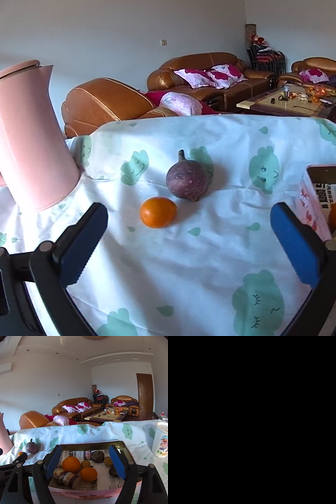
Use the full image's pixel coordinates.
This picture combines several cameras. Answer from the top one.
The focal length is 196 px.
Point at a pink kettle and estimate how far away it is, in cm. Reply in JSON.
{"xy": [23, 134], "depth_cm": 19.7}
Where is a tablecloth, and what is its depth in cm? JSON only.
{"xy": [181, 275], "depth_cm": 14.8}
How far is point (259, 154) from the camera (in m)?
0.256
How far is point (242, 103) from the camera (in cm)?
166.0
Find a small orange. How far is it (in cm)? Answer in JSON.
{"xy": [157, 212], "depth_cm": 19.4}
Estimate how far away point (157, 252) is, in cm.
17.2
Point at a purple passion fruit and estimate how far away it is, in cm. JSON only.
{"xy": [186, 180], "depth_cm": 21.8}
